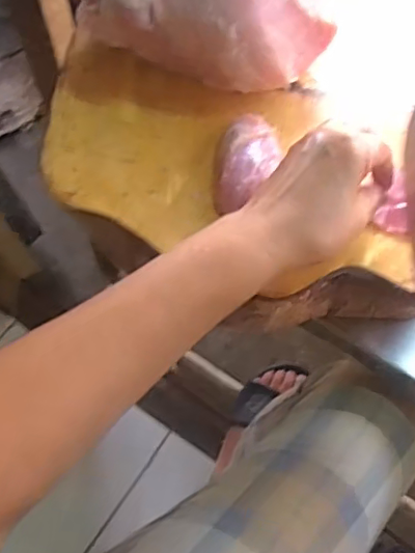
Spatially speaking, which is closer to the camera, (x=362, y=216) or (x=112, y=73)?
(x=362, y=216)

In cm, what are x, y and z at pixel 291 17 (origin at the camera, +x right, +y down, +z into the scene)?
(6.4, -20.0, 44.1)

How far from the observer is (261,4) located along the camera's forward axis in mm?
423

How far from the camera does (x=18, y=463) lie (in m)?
0.32

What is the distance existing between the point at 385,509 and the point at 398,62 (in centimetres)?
56.6

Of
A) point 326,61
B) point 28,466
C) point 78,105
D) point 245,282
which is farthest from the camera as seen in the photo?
point 326,61

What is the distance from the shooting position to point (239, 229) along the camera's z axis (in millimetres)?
364

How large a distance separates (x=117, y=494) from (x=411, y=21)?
90.2 centimetres

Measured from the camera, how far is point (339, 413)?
0.53 meters

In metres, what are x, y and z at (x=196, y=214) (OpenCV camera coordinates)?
(-0.007, -0.049, 0.462)

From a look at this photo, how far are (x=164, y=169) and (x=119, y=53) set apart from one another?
12.7 centimetres

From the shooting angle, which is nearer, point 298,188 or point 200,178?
point 298,188

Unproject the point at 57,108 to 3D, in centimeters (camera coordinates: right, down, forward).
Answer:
(-12.4, -14.2, 50.7)

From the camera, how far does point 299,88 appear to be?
1.683 ft

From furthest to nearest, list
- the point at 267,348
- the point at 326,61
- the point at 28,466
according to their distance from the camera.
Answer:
the point at 267,348, the point at 326,61, the point at 28,466

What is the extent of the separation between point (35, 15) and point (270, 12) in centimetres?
42.9

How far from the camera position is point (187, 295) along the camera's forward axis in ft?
1.15

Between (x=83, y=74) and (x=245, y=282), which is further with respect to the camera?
(x=83, y=74)

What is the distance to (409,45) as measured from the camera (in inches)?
30.40

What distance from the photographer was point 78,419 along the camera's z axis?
337mm

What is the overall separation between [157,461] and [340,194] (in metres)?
0.88

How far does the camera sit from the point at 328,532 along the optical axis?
47.1 centimetres
